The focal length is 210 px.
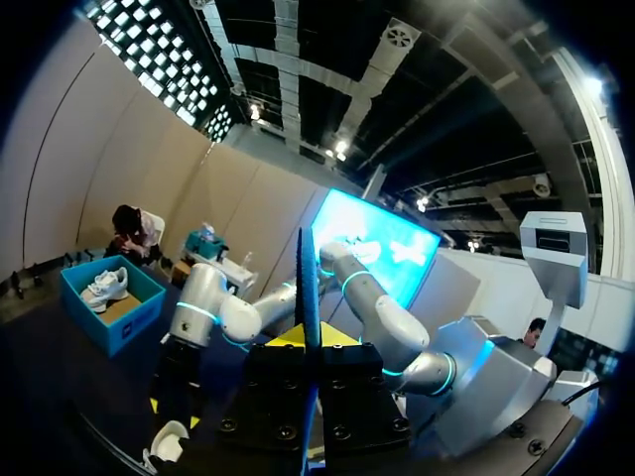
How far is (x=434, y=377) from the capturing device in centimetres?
36.2

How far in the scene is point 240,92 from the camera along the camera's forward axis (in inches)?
237.18

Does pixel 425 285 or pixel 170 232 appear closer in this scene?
pixel 425 285

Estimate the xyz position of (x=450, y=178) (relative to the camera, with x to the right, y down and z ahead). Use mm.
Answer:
(4416, -2086, 5591)

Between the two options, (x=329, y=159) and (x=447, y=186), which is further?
(x=329, y=159)

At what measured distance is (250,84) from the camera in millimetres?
5476

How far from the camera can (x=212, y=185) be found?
2414 millimetres

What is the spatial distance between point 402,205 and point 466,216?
2.84 meters

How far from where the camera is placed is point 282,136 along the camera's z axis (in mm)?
7899

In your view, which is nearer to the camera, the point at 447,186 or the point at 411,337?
the point at 411,337

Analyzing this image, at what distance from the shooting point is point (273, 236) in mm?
2332

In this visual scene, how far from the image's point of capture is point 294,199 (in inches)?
91.60

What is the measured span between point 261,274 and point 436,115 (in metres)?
5.23

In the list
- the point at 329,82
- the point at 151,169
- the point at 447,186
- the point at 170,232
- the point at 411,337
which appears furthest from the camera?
the point at 447,186

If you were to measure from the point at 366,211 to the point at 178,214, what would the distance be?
242.8 centimetres

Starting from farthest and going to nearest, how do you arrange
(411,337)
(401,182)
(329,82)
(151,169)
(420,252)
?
(401,182) > (329,82) > (151,169) > (420,252) > (411,337)

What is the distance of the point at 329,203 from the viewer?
6.046ft

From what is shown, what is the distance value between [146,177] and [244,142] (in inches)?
288.46

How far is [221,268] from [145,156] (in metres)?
1.61

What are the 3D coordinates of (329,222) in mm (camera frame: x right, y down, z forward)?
(125, -177, 1824)

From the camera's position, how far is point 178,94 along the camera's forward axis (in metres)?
4.12

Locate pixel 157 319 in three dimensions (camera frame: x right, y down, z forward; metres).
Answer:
(-0.655, 0.319, 0.643)

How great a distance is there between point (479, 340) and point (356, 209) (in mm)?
1485
